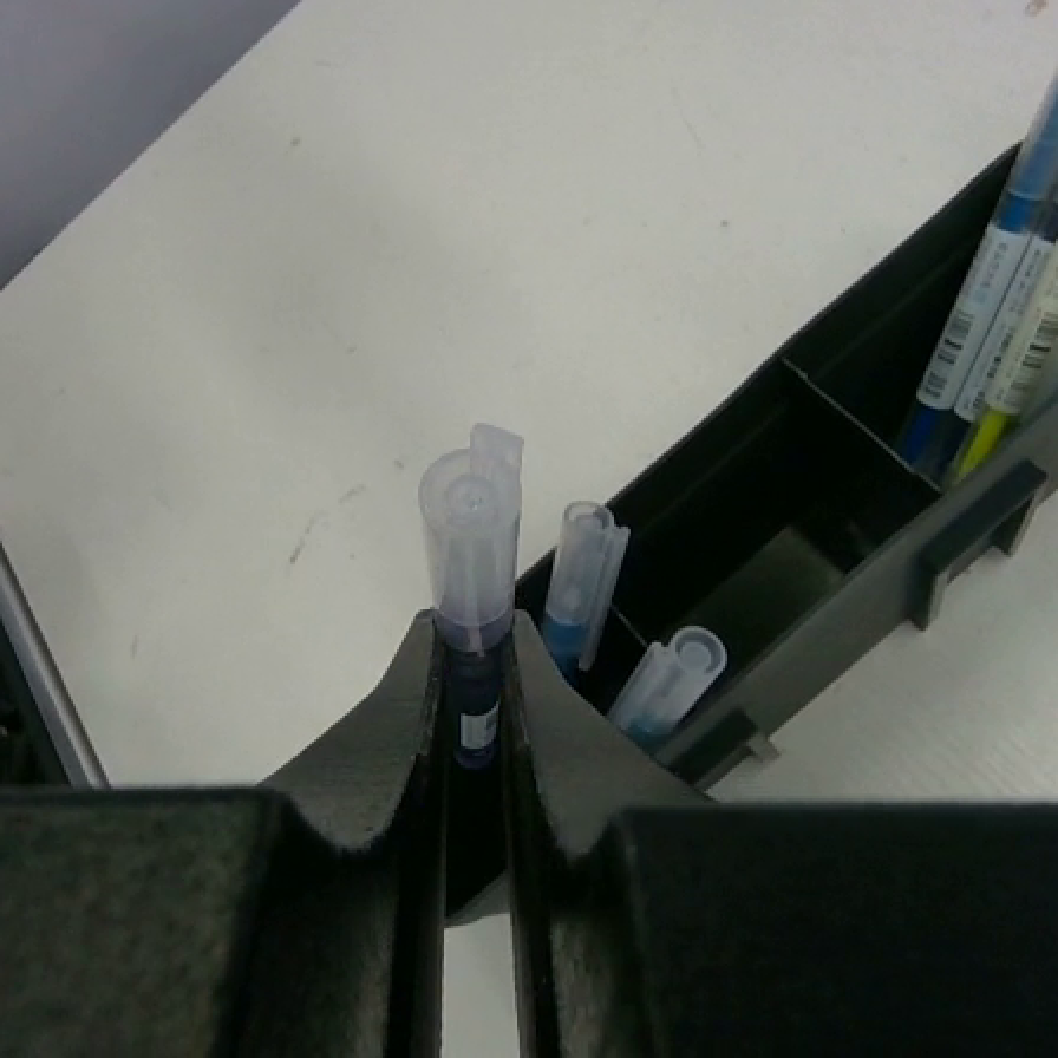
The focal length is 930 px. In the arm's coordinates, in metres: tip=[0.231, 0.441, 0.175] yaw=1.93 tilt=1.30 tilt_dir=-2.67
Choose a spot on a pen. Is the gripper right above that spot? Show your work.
Pen: at (591, 549)
Where the gripper would land: (677, 753)
Offset right in the image: about 0.005 m, ignoring height (the point only appears left of the landing spot because of the viewpoint)
Offset up in the image: about 0.028 m
Image right, in the arm's axes = (cos(yaw), sin(yaw)) = (cos(1.93), sin(1.93)) = (-0.352, 0.936)
Image up, in the arm's axes = (-sin(yaw), cos(yaw)) = (-0.936, -0.352)
Move = offset right * image right + offset up * image up = 0.005 * (-0.352, 0.936) + 0.028 * (-0.936, -0.352) = (-0.028, -0.005) m
Goal = tip + move = (0.231, 0.441) + (-0.028, -0.005) = (0.203, 0.436) m
Distance to move = sqrt((-0.028)^2 + (-0.005)^2) = 0.028 m
Lined up (within 0.02 m)? 0.028 >= 0.02, so no
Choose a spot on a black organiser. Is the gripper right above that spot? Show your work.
Black organiser: at (785, 532)
Where the gripper would land: (677, 753)
Offset right in the image: about 0.041 m
Offset up in the image: about 0.064 m
Image right, in the arm's axes = (cos(yaw), sin(yaw)) = (cos(1.93), sin(1.93)) = (-0.352, 0.936)
Image up, in the arm's axes = (-sin(yaw), cos(yaw)) = (-0.936, -0.352)
Move = offset right * image right + offset up * image up = 0.041 * (-0.352, 0.936) + 0.064 * (-0.936, -0.352) = (-0.074, 0.016) m
Goal = tip + move = (0.231, 0.441) + (-0.074, 0.016) = (0.157, 0.457) m
Distance to move = sqrt((-0.074)^2 + 0.016^2) = 0.076 m
Lined up (within 0.02 m)? 0.076 >= 0.02, so no
